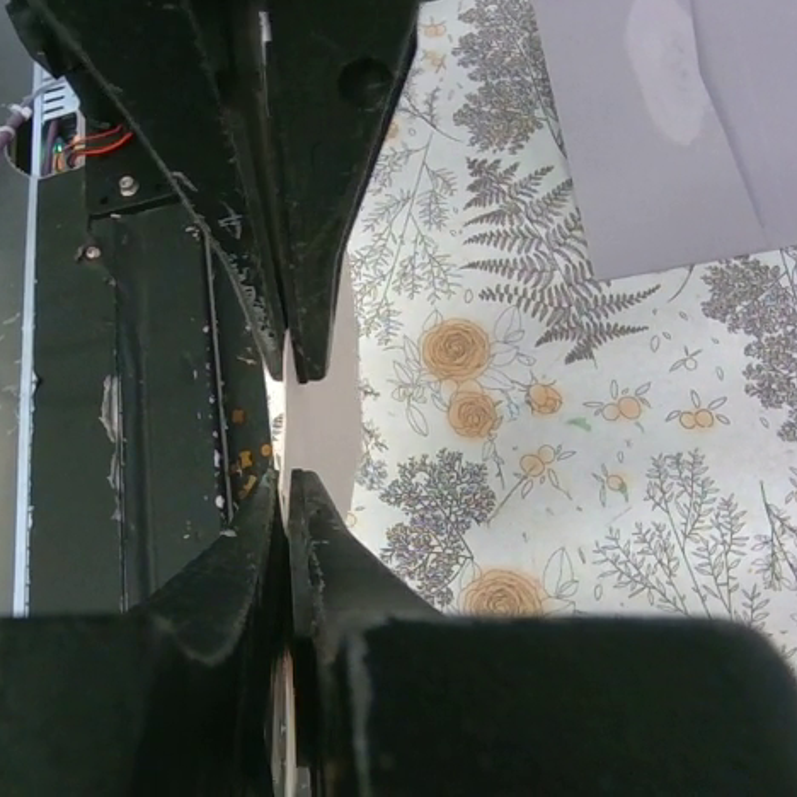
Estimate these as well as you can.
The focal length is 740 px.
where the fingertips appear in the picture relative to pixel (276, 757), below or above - Above
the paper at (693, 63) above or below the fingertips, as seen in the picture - Above
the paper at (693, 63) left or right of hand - Right
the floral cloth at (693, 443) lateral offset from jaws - Right: 21 cm
